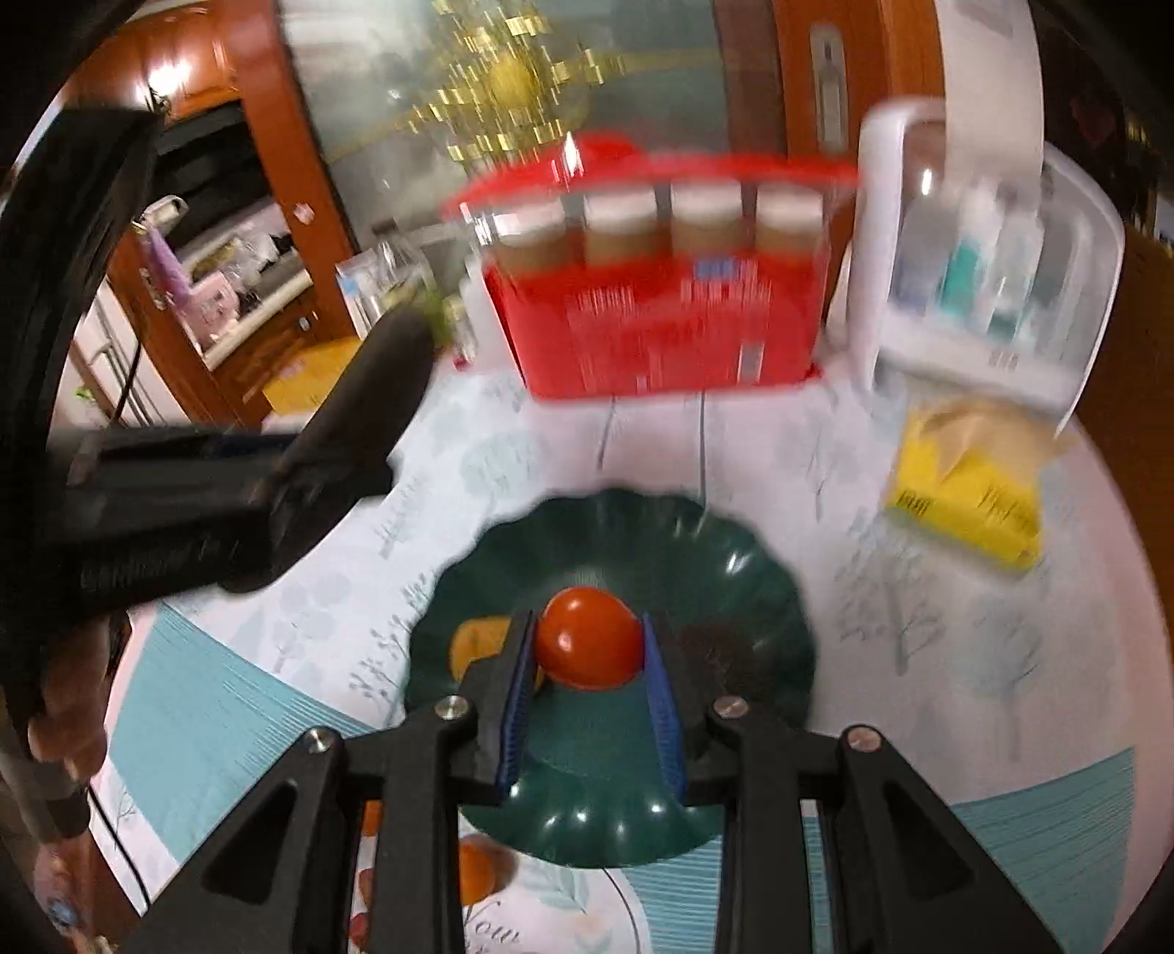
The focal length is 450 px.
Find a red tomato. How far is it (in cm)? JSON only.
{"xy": [587, 638], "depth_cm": 10.5}
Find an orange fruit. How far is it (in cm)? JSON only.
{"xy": [480, 868], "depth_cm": 16.5}
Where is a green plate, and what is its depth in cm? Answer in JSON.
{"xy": [748, 588], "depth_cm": 25.3}
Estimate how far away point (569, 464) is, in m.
0.368
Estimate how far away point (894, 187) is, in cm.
20.1
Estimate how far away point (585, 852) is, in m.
0.169
